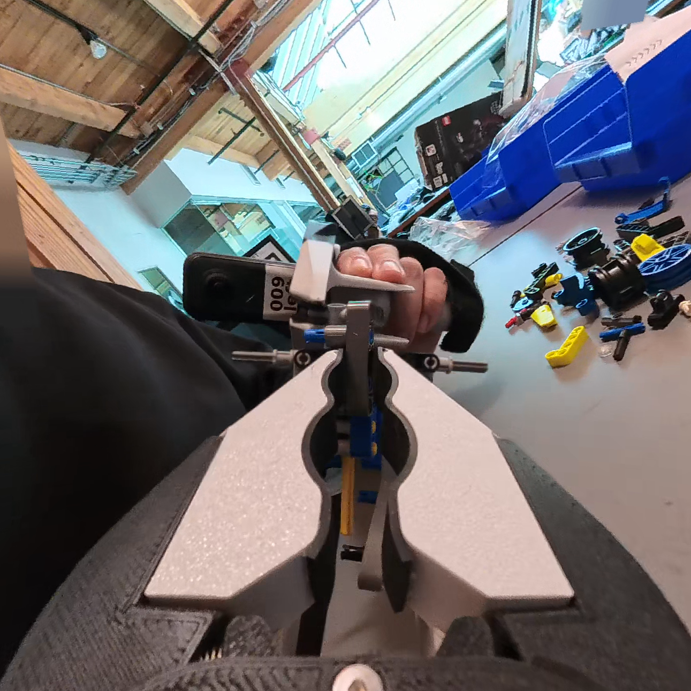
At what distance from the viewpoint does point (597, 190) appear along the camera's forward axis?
55.6cm

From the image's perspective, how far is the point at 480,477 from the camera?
0.08 meters

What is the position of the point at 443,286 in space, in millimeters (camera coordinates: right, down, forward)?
(60, -33, 265)

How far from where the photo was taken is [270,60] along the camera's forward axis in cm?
536.3

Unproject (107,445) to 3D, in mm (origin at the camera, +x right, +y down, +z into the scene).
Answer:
(-146, 64, 265)

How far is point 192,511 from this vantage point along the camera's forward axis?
7.5cm

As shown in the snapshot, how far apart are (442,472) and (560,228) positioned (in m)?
0.53

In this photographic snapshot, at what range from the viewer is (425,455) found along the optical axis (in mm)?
87

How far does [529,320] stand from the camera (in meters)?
0.36

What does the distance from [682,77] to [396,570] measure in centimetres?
48.2

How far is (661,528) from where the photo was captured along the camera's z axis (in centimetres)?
14.0

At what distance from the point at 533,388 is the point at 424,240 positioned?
1.935ft

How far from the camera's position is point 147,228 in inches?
198.85

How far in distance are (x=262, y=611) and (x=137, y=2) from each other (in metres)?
5.07

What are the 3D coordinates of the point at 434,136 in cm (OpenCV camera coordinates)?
(31.5, -71.0, 158.5)

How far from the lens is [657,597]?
58 mm
